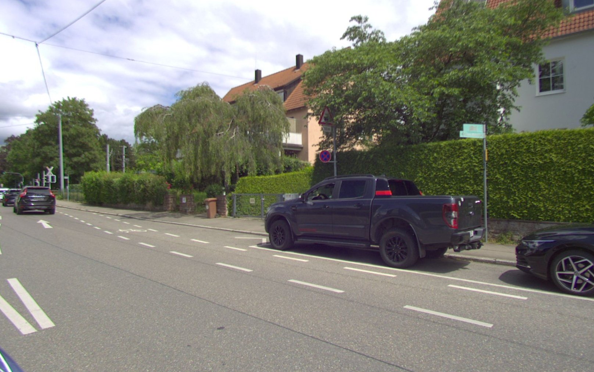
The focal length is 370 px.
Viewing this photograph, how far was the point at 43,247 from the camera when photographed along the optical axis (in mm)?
9237

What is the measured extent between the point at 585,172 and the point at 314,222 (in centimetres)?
626

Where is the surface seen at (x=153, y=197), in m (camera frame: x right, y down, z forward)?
(-8.62, 0.66, 22.06)

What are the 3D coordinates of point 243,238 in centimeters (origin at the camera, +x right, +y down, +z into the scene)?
(-173, 163, 1177)

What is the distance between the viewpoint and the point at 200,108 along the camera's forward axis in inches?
703

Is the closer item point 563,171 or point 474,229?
point 474,229

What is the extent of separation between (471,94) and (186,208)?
578 inches

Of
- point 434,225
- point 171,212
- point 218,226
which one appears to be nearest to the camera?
point 434,225

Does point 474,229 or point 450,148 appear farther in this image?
point 450,148

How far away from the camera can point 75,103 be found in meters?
66.5

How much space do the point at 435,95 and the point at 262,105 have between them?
9.01 metres

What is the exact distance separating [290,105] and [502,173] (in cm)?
2145

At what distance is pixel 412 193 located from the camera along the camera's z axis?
8479 mm

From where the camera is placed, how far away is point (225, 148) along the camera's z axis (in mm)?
17129

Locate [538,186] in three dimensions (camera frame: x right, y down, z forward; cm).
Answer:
(587, 2, 894)

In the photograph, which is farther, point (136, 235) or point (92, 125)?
point (92, 125)

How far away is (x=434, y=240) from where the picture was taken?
6.60 m

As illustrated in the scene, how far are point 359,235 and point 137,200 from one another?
787 inches

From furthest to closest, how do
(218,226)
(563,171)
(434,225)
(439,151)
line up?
(218,226), (439,151), (563,171), (434,225)

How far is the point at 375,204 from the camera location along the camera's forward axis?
24.4 ft

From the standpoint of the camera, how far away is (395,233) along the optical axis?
7138 millimetres

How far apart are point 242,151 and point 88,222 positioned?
807cm

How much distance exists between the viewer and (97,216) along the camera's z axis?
2209 centimetres
